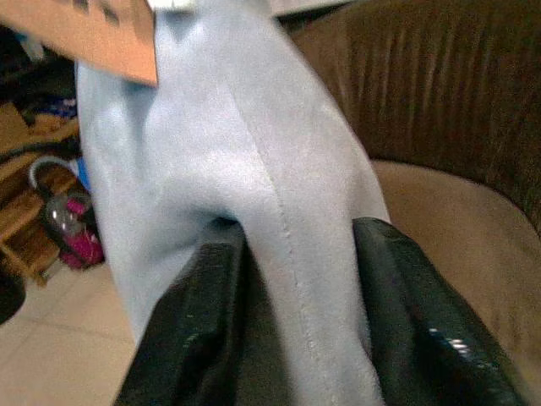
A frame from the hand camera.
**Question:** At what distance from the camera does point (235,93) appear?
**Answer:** 10.7 centimeters

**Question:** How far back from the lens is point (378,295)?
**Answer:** 7.2 centimeters

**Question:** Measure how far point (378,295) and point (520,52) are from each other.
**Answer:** 72.3 centimeters

